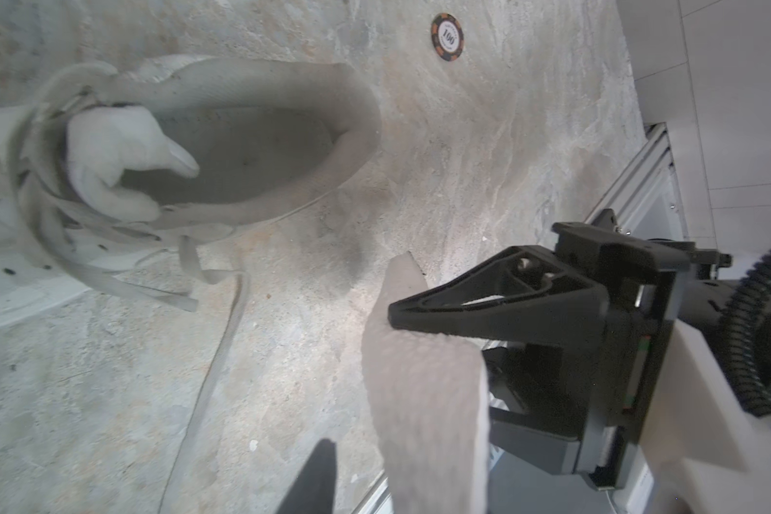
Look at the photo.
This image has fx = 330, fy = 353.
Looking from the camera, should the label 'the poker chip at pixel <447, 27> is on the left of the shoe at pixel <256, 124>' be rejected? yes
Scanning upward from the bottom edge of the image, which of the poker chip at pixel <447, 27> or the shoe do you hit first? the shoe
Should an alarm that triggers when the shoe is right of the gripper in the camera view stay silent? yes
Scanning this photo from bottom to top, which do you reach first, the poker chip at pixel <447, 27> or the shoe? the shoe
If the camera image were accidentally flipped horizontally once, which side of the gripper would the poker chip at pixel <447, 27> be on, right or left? left
